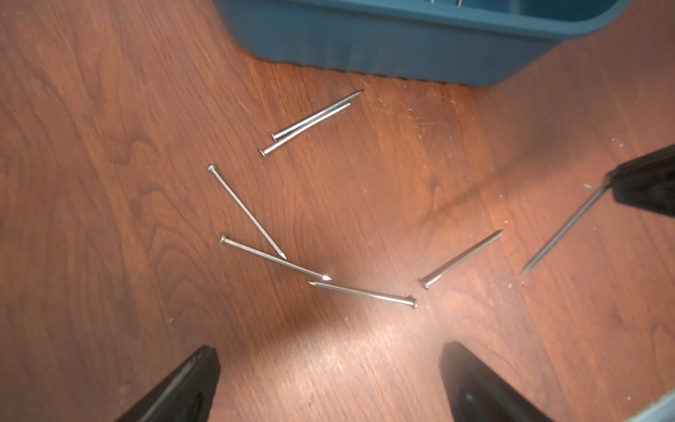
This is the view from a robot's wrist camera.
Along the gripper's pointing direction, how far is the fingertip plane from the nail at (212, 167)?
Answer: 3.6 inches.
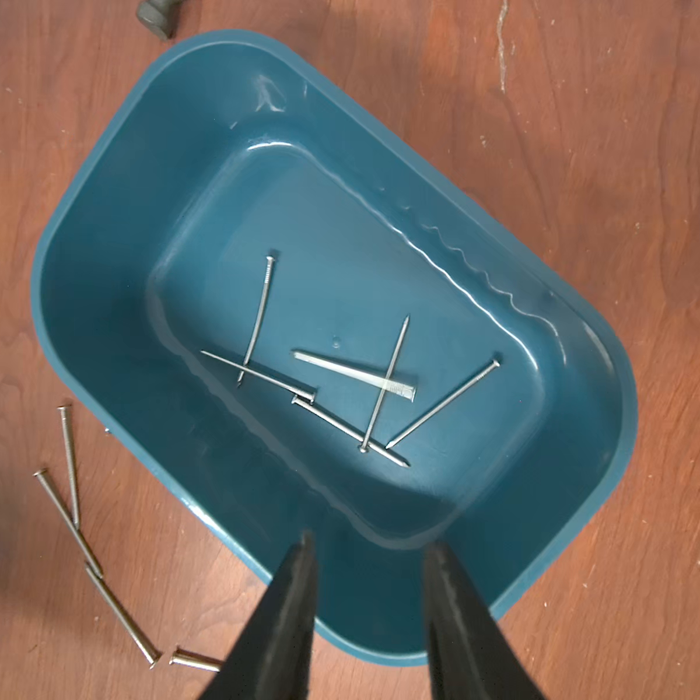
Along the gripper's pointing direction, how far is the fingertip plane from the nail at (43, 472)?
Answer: 4.9 inches.
